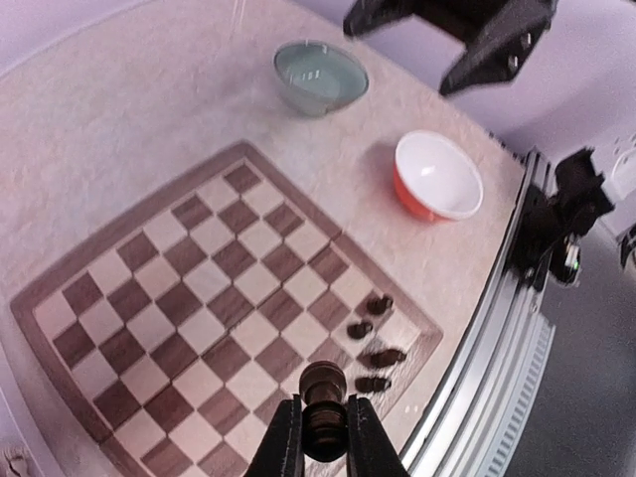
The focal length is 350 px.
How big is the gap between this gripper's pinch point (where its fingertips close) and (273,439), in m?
0.027

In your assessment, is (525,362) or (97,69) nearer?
(525,362)

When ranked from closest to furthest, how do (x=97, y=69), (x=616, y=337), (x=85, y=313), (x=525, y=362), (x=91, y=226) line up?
(x=85, y=313)
(x=91, y=226)
(x=525, y=362)
(x=97, y=69)
(x=616, y=337)

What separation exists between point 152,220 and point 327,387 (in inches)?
9.81

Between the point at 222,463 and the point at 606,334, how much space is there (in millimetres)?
573

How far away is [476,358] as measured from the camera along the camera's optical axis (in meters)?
0.343

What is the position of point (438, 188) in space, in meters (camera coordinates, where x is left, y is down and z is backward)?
(-0.148, -0.063, -0.415)

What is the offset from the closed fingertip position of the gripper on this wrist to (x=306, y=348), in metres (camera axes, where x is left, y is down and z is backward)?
(0.012, 0.039, -0.184)

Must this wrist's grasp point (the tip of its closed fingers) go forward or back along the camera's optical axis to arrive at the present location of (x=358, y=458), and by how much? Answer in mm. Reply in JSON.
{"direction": "back", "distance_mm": 30}

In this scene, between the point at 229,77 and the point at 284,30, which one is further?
the point at 284,30

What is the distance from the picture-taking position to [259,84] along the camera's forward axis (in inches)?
17.31

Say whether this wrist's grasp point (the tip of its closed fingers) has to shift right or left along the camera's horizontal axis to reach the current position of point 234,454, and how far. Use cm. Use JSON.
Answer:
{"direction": "left", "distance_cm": 6.5}

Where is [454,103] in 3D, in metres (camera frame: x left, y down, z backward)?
(-0.267, -0.267, -0.624)

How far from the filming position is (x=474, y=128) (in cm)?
54.1

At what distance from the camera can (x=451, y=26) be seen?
0.568 feet

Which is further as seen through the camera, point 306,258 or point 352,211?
point 352,211

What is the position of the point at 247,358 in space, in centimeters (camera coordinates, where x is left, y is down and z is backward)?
(5.6, 9.3, -26.2)

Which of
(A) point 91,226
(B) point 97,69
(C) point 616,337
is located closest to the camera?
(A) point 91,226

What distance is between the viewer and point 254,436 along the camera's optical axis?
0.772 feet

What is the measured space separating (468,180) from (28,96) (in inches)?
23.25

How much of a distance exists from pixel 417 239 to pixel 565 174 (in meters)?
0.221

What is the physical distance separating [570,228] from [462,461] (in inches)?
12.40

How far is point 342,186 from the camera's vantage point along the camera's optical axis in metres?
0.396

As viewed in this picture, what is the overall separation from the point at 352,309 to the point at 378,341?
0.120ft

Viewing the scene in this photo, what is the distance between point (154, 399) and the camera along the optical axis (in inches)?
8.88

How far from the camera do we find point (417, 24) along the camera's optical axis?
55.5 cm

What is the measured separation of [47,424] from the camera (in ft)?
0.669
